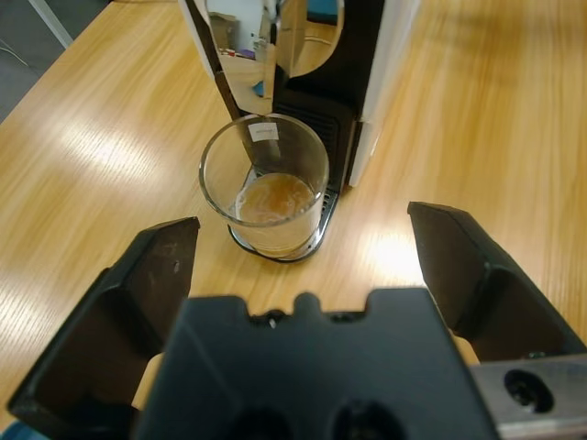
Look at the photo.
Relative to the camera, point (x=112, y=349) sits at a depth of 7.2 centimetres.
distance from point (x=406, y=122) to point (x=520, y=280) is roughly 26.1 centimetres
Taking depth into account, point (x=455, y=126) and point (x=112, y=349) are 33.2 centimetres apart.
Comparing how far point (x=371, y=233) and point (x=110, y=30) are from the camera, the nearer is point (x=371, y=233).
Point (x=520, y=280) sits 6.9 centimetres from the camera.
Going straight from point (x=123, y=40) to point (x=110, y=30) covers 3.2 centimetres.
